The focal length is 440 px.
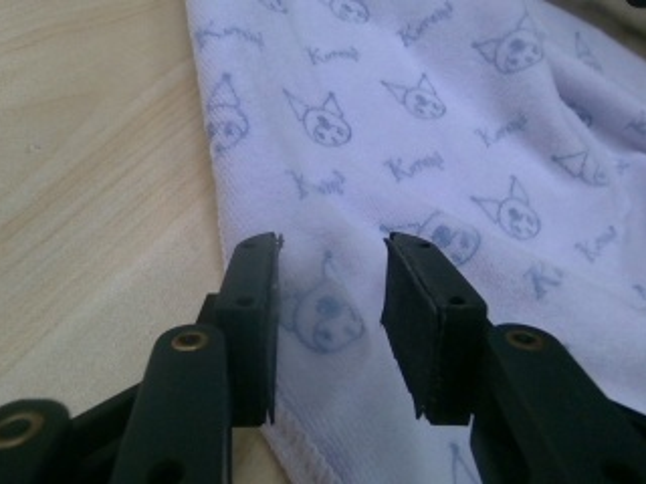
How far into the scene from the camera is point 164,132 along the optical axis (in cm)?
13.8

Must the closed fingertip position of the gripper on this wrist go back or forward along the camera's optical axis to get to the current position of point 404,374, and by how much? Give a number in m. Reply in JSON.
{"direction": "back", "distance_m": 0.026}

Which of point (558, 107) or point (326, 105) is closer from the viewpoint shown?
point (326, 105)

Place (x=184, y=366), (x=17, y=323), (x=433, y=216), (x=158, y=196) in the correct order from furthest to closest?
(x=433, y=216) → (x=158, y=196) → (x=17, y=323) → (x=184, y=366)

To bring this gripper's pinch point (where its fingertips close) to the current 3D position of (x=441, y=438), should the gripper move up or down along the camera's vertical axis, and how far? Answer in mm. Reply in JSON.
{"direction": "down", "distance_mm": 37}

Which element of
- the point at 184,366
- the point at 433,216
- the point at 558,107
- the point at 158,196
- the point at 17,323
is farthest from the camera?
the point at 558,107

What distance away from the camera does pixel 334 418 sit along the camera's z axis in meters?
0.094

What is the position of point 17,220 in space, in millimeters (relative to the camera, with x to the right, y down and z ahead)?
(-80, -6, 108)

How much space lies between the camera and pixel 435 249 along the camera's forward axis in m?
0.095

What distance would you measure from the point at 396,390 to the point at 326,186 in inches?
2.57

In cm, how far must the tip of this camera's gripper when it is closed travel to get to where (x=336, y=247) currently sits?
0.9

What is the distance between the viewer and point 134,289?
0.111 m

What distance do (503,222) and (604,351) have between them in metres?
0.053

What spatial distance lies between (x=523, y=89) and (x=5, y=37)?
19.8 centimetres

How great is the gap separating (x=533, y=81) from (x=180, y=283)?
0.170 m

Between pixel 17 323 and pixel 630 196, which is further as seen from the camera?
pixel 630 196

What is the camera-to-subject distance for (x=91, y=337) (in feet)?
0.332

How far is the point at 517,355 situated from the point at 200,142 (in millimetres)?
108

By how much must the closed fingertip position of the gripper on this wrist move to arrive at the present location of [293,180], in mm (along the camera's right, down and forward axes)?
(-10, -25, 14)

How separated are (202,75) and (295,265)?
0.236 ft

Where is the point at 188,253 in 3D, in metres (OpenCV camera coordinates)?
(-0.038, 0.003, 0.121)

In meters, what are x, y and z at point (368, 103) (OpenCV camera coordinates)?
(0.018, -0.055, 0.175)

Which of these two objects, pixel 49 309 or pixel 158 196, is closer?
pixel 49 309

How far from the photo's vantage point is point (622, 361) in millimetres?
147

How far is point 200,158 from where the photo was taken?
13.3cm

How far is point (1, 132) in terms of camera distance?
0.118m

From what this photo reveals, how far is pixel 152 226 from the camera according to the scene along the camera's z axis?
121 millimetres
